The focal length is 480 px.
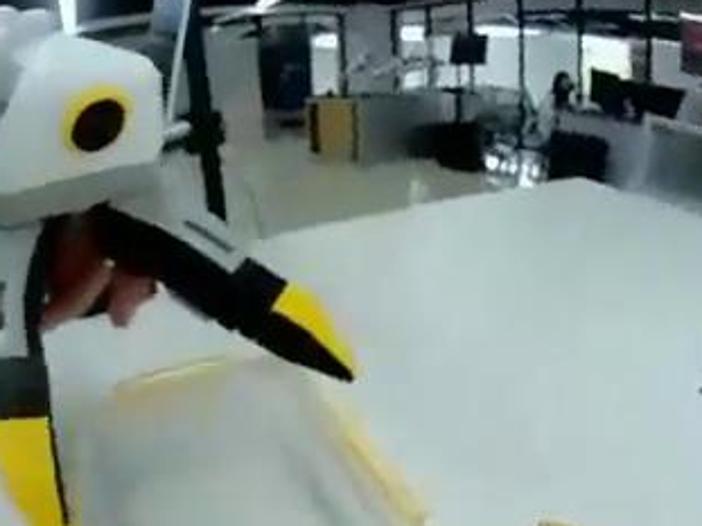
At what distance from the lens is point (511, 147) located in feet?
15.787

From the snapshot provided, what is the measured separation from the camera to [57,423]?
27.6 cm

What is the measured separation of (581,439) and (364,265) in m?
0.315

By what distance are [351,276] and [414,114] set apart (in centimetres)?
478.2

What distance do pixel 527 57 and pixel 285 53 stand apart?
9.145 ft

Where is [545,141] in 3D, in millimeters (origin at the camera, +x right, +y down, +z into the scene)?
(1967, -1253, 4457)

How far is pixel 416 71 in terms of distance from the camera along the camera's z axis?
511.4cm

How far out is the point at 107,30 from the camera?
4810 millimetres

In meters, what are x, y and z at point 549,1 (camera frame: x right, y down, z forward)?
(2.309, -3.016, 4.543)

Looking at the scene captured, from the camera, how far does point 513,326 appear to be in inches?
15.39

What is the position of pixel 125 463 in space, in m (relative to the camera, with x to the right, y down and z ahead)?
(-0.135, 0.120, 0.246)

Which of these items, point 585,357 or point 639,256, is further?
point 639,256

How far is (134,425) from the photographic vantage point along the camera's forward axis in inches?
11.00

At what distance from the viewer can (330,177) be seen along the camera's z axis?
448.7 cm

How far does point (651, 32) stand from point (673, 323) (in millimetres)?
5458

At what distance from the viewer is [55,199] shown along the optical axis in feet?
0.529

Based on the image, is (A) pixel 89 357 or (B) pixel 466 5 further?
(B) pixel 466 5

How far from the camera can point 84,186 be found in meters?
0.169

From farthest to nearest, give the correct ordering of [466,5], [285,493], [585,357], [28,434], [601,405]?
1. [466,5]
2. [585,357]
3. [601,405]
4. [285,493]
5. [28,434]

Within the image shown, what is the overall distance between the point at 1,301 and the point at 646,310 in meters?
0.501

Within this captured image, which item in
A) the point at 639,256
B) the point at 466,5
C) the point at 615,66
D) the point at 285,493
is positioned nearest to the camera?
the point at 285,493

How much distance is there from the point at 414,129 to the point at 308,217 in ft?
7.393

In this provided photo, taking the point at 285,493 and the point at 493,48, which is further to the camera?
the point at 493,48
